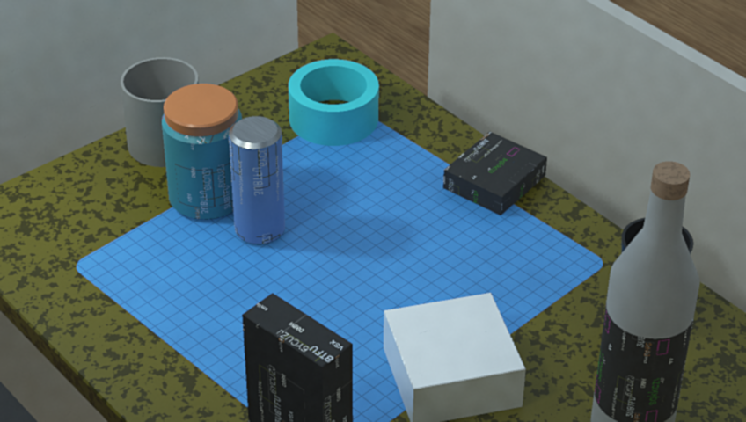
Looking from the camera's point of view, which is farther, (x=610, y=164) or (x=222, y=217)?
(x=610, y=164)

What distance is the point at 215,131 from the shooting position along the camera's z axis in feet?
5.48

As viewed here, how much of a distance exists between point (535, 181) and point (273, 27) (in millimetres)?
465

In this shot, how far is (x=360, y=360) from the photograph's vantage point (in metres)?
1.58

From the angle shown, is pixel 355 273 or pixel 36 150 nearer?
pixel 355 273

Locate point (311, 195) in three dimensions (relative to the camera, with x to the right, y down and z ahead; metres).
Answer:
(-0.066, -0.017, 1.776)

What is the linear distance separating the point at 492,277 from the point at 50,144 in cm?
58.1

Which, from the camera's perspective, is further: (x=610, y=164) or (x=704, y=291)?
(x=610, y=164)

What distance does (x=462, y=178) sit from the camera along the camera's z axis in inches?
69.23

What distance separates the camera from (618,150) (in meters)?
1.97

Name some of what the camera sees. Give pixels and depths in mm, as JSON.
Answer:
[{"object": "bottle", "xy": [649, 312], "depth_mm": 1376}]

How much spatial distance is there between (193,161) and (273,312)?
1.122 feet

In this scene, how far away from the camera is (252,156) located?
163.3 centimetres

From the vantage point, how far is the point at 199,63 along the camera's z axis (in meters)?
2.02

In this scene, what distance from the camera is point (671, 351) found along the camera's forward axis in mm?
1409

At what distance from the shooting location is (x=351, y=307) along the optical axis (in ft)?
5.38

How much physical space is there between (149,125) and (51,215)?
14.4 centimetres

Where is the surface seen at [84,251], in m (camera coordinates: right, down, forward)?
(-0.301, 0.043, 1.703)
